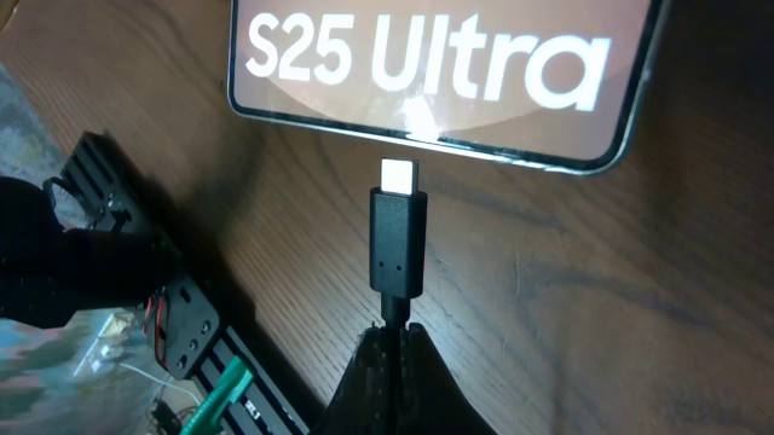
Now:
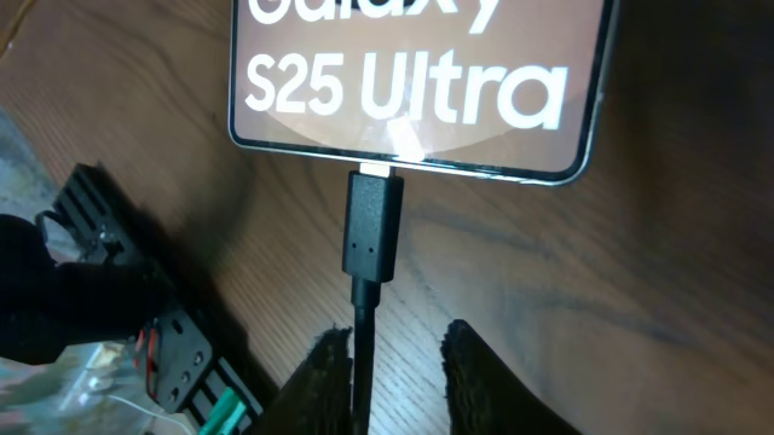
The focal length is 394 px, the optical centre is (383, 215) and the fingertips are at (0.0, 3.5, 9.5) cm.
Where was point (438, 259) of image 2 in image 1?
[449, 232]
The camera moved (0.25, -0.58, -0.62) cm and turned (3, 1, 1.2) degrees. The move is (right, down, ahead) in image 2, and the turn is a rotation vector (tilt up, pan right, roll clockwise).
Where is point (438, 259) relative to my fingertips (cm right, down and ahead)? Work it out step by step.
Same point in image 1: (449, 232)
Lens distortion: small
Without the rotation = (449, 232) rotated by (-3, -1, -1.2) degrees = (443, 251)
Parallax in y = 251 - 259 = -8 px, too small to triangulate
Estimated depth ≈ 26.4 cm
Right of the camera = (x - centre x) · depth / focal length = (438 - 383) · 26.4 / 394 = 3.7 cm
Down from the camera = (y - centre y) · depth / focal length = (259 - 215) · 26.4 / 394 = 2.9 cm
From the fingertips = (right, down, depth) - fingertips = (3.7, 2.9, 26.4) - (0.0, 3.5, 9.5) = (3.7, -0.6, 16.9) cm
Is that point where the fingertips would close? no
